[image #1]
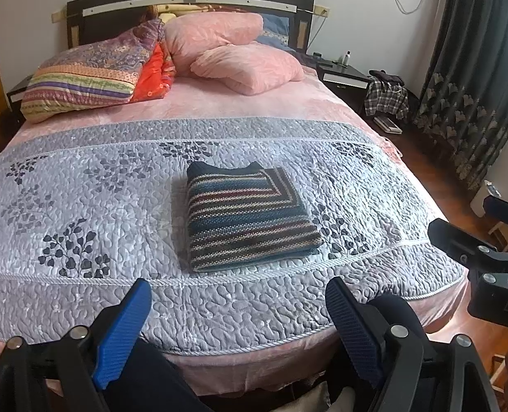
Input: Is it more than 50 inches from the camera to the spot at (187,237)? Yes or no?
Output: no
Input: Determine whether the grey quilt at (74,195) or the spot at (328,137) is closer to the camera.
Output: the grey quilt at (74,195)
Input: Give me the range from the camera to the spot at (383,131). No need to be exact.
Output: about 84 inches
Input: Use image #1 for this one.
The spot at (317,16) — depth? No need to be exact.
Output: about 64 inches
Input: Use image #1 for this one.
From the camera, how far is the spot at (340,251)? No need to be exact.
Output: about 22 inches
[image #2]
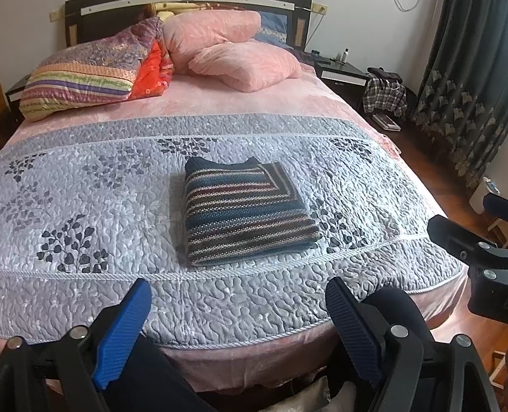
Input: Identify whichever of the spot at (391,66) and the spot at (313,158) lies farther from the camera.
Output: the spot at (391,66)
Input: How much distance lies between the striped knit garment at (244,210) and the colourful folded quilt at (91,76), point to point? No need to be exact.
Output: about 32 inches
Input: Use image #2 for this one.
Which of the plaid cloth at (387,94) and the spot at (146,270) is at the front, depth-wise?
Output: the spot at (146,270)
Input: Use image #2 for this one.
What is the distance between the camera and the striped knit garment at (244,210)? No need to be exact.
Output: about 20 inches
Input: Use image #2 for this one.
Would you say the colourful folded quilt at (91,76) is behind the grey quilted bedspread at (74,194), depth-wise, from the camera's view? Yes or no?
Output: yes
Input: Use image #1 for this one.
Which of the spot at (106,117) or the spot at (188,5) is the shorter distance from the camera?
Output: the spot at (106,117)
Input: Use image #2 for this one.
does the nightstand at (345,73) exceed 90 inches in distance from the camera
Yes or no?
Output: no
